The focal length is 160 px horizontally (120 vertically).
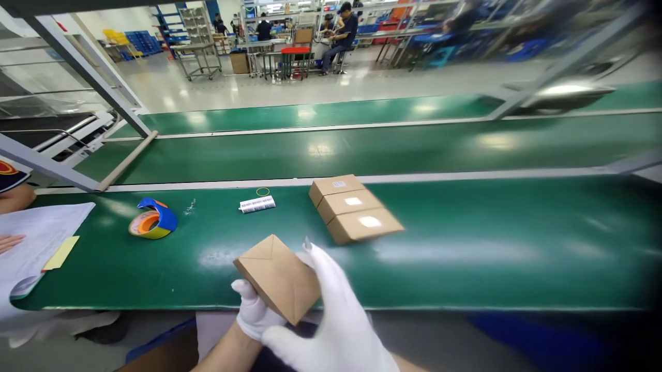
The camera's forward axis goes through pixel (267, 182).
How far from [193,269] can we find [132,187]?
0.512 meters

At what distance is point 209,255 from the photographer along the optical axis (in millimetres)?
405

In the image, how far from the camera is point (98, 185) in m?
0.590

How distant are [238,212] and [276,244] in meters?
0.273

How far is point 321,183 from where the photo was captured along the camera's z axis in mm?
433

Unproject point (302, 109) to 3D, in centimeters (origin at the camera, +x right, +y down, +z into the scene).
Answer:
(110.5, -304.4, 501.9)

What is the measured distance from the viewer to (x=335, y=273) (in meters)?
0.178

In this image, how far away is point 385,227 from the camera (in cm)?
32.5

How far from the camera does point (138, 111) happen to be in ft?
4.049

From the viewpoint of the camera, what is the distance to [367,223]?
33.1 cm

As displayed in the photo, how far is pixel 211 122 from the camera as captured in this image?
5931 mm

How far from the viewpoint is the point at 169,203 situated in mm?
543

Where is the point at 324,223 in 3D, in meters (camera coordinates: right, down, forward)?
(0.159, 0.150, 0.446)

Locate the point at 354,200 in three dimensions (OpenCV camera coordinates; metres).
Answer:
(0.209, 0.054, 0.383)

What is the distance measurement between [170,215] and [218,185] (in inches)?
8.33
